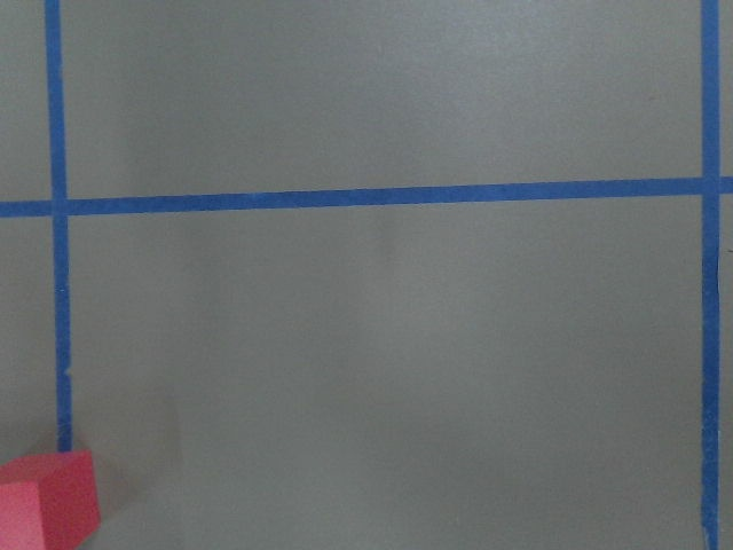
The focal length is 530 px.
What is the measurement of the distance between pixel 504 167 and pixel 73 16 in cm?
28.4

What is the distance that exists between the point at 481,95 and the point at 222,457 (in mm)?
272

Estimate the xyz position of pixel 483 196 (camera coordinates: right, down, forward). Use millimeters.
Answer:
(70, -46, 315)

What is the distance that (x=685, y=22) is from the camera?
0.999ft

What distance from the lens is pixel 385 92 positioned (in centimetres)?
31.8

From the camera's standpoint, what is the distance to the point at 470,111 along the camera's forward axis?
12.38 inches

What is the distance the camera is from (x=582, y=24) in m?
0.309

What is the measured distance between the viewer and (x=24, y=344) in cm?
33.6

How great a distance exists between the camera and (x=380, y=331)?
0.321 metres

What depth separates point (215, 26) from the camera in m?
0.324

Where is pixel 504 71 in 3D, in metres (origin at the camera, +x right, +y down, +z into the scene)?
(0.082, -0.119, 0.313)

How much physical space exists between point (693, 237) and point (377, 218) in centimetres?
18.5

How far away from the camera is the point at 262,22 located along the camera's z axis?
1.055 ft

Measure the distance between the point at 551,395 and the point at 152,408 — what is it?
0.245 meters

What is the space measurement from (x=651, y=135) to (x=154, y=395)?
0.339 m

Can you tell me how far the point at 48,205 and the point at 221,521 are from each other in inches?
8.94

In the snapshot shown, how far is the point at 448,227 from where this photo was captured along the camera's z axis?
12.48 inches

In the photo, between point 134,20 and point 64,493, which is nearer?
point 64,493

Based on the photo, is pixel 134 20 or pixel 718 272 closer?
pixel 718 272

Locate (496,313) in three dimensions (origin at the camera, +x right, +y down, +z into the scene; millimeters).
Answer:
(78, 24, 316)
